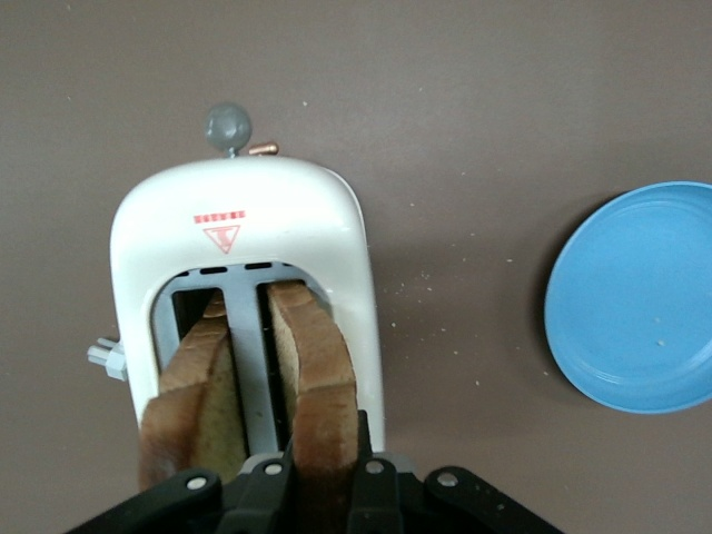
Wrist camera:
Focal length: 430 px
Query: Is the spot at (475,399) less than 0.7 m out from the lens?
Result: yes
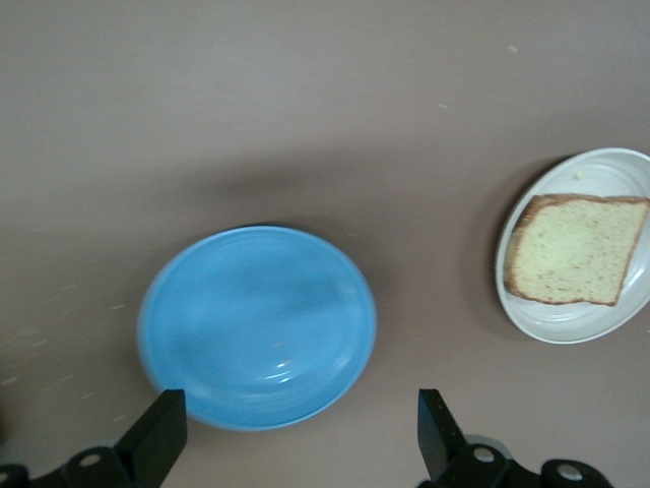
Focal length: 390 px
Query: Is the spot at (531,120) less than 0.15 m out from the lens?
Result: no
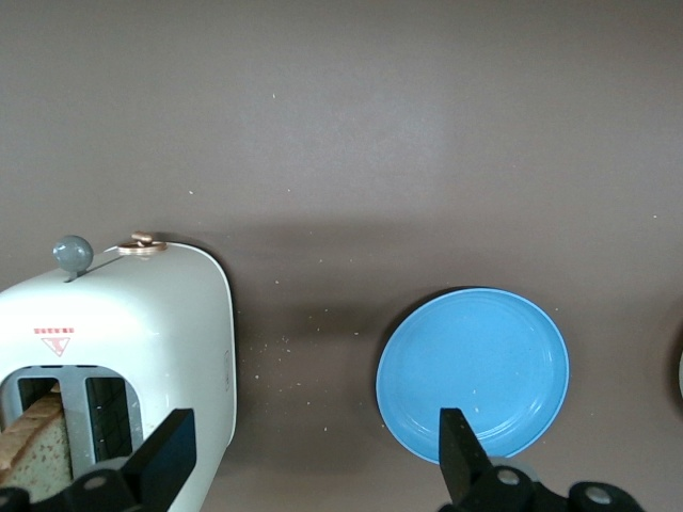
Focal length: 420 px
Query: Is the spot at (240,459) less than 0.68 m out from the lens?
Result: yes
